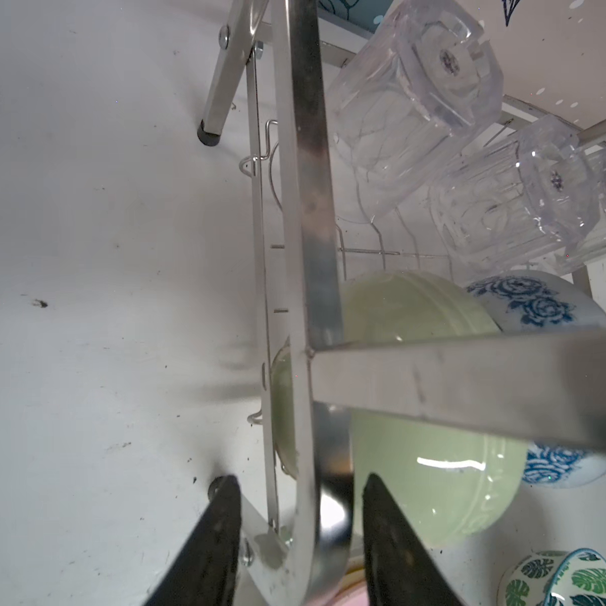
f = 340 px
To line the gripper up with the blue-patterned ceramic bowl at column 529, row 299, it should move twelve centimetres right and one centimetre up.
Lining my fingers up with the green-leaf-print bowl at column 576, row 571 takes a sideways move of twenty-five centimetres right.
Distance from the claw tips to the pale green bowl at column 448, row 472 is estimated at five centimetres.
